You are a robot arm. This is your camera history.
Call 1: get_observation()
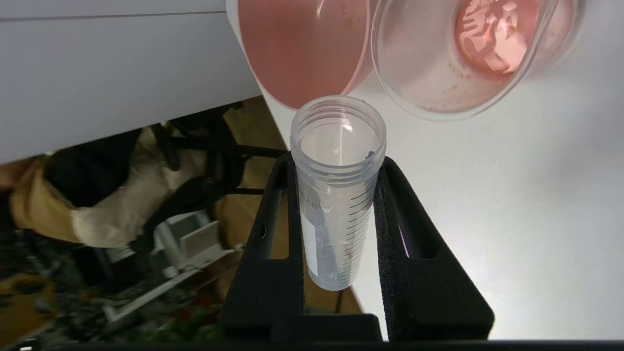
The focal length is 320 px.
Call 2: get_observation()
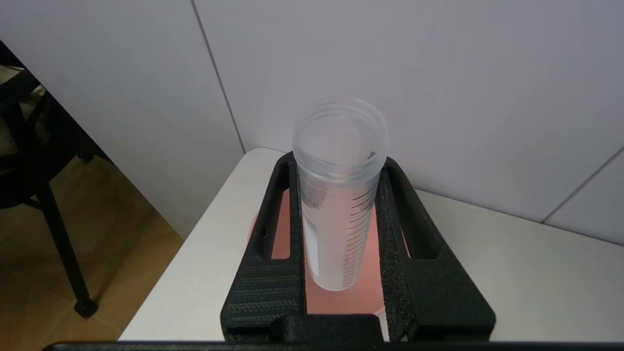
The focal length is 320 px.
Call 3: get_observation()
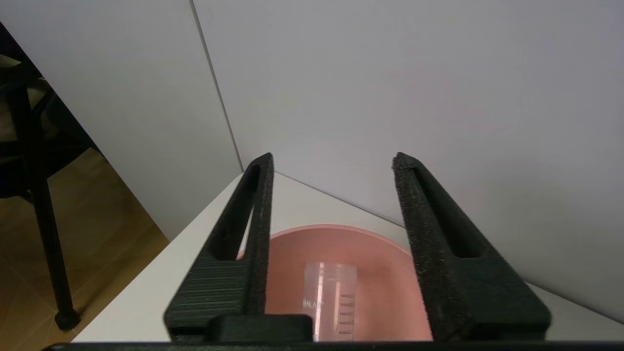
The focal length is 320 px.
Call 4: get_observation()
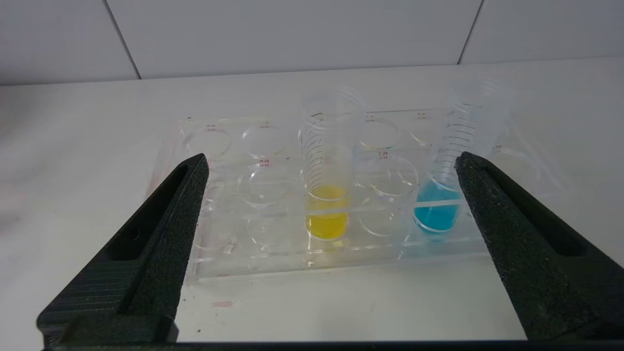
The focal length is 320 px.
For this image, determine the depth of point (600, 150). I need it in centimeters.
About 31.1 cm.
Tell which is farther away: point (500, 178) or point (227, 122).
Point (227, 122).
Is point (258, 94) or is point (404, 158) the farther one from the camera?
Point (258, 94).
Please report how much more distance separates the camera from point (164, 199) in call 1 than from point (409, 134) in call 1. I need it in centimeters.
About 80.2 cm.
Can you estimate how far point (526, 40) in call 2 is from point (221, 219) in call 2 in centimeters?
About 36.3 cm.
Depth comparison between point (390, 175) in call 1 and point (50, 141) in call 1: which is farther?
Point (50, 141) in call 1.
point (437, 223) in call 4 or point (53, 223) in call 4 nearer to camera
Point (437, 223) in call 4.
